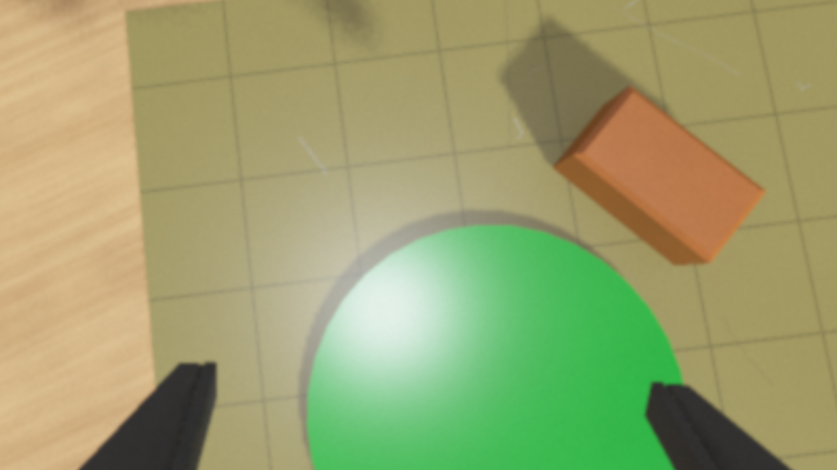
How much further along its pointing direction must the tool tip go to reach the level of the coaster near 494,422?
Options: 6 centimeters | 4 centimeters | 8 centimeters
6 centimeters
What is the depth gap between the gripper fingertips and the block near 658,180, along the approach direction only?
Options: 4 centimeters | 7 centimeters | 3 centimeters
7 centimeters
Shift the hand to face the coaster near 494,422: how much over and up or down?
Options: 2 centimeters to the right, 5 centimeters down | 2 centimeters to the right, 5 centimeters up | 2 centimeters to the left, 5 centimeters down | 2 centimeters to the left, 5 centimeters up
2 centimeters to the right, 5 centimeters down
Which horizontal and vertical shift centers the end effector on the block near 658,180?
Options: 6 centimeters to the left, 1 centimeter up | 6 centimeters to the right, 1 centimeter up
6 centimeters to the right, 1 centimeter up
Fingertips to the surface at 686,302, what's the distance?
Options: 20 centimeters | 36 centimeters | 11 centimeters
11 centimeters
